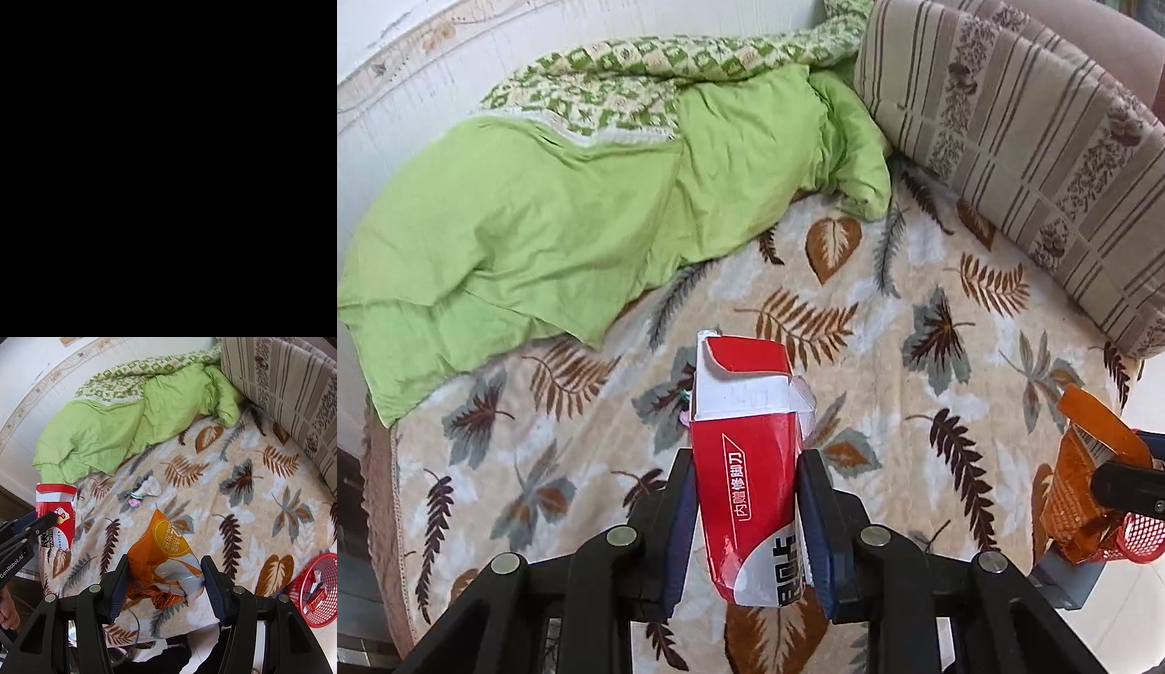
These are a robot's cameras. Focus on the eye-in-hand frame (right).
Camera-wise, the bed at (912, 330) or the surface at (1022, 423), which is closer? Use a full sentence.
Of the two, the bed at (912, 330) and the surface at (1022, 423), the one nearest the camera is the surface at (1022, 423).

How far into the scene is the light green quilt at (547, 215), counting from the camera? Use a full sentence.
The light green quilt at (547, 215) is at a depth of 47.5 cm.

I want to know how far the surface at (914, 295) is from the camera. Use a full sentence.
Seen from the camera, the surface at (914, 295) lies at a depth of 56.4 cm.

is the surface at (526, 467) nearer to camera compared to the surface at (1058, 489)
Nope.

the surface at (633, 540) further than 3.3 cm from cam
Yep.

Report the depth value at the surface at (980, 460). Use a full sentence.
Measured from the camera, the surface at (980, 460) is 39.9 cm away.

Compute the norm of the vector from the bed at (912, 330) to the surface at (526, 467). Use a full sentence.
The 3D distance between the bed at (912, 330) and the surface at (526, 467) comes to 56.6 cm.

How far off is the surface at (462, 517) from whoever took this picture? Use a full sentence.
Along the camera's viewing axis, the surface at (462, 517) is 39.6 cm out.

